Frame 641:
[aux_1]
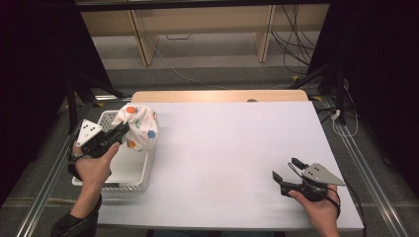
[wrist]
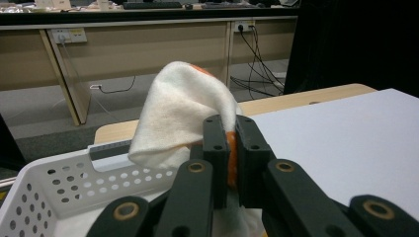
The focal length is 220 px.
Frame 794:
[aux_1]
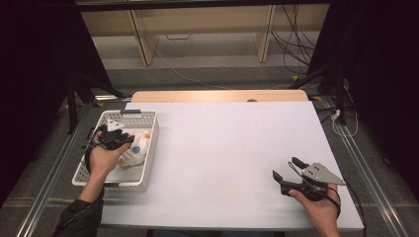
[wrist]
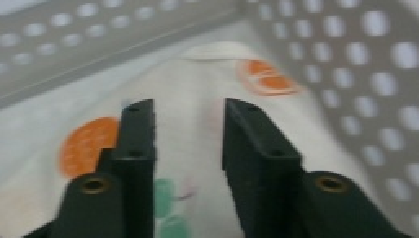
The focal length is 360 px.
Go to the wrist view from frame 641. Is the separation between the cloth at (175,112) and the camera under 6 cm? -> no
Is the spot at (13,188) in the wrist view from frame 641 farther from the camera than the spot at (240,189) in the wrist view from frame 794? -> yes
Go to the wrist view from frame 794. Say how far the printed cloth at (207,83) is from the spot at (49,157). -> 9.2 cm
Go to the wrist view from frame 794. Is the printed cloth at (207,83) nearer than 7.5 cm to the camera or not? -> no
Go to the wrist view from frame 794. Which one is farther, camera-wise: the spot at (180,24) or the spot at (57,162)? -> the spot at (180,24)
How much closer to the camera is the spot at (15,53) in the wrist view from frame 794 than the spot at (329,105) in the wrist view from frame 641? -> 37.1 cm
